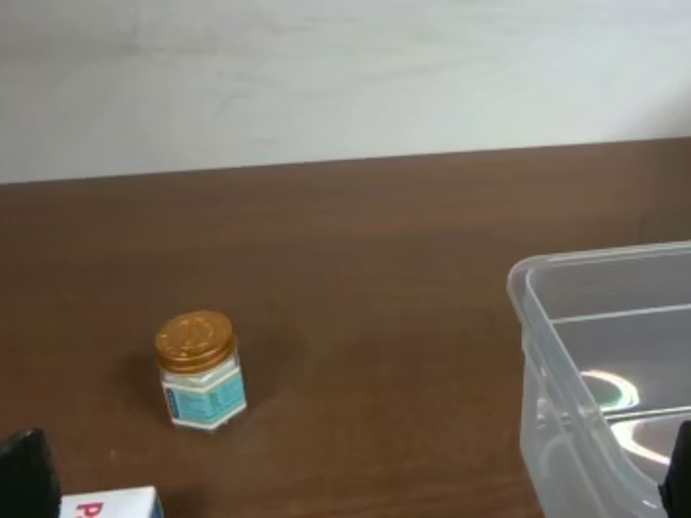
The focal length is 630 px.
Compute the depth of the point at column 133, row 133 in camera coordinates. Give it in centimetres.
60.2 cm
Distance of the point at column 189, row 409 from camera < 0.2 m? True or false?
False
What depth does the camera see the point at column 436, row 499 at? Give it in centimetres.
28.8 cm
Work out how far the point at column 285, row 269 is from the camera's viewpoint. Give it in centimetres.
45.9 cm
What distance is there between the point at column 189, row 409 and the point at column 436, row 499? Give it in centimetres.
12.8 cm
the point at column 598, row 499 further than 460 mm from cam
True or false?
False
